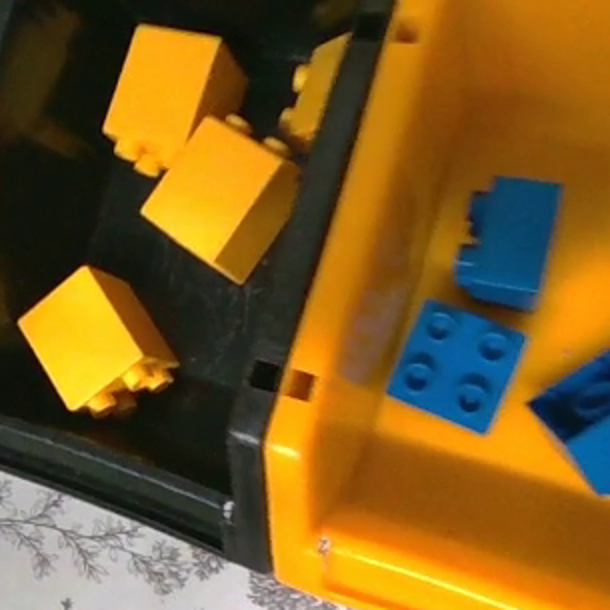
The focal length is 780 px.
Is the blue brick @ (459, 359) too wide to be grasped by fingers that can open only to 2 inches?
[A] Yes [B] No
B
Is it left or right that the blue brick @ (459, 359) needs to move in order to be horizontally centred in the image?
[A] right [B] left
B
